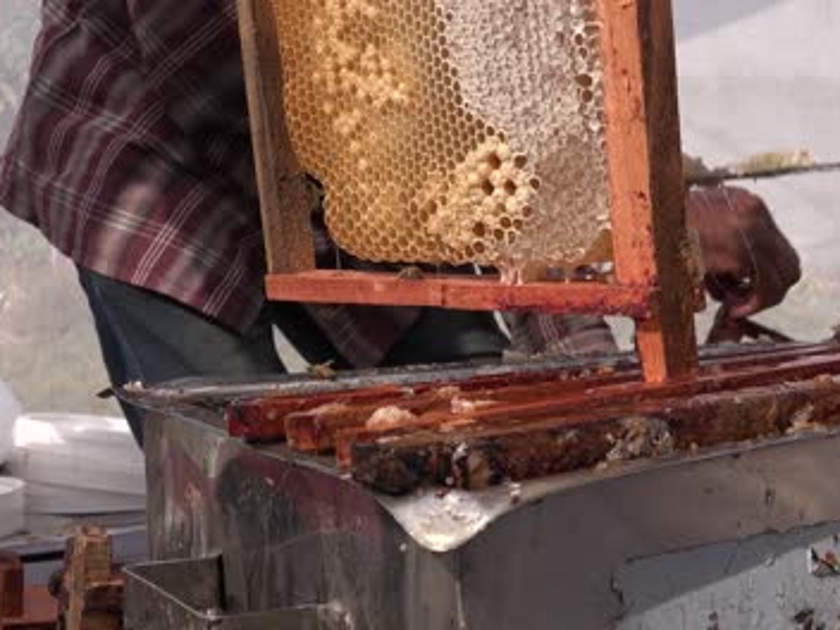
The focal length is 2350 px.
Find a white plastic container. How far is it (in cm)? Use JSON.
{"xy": [77, 464], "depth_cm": 219.0}
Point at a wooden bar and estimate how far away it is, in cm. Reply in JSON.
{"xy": [461, 294], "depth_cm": 143.1}
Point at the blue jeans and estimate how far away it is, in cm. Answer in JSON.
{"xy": [249, 354], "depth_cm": 177.3}
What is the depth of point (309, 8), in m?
1.506
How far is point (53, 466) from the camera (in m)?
2.204
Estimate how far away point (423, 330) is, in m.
1.867
